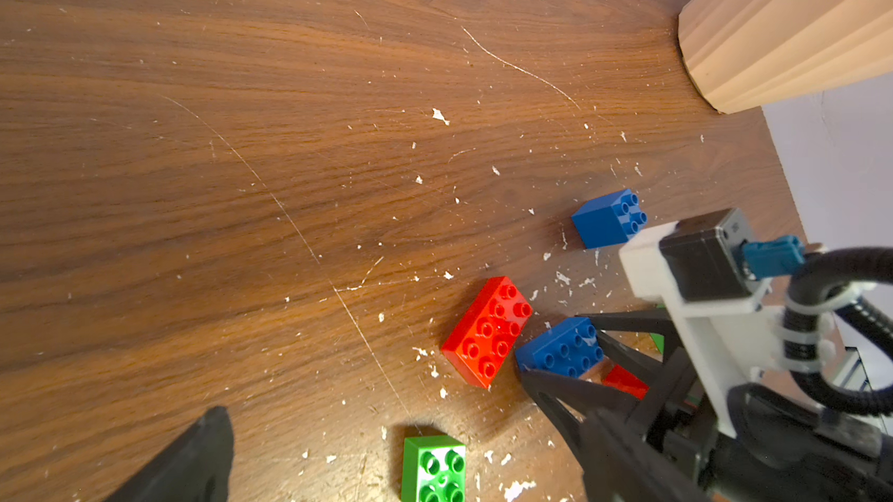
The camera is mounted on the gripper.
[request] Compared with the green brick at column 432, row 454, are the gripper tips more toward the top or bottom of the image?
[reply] top
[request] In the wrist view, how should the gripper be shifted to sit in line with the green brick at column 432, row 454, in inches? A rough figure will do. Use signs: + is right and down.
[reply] (+1, +5)
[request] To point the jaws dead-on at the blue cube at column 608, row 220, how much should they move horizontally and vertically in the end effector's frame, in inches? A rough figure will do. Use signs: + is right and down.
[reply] (+7, +2)
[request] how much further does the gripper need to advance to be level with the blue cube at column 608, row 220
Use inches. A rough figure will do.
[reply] 7
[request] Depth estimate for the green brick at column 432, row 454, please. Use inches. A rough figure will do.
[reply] 8
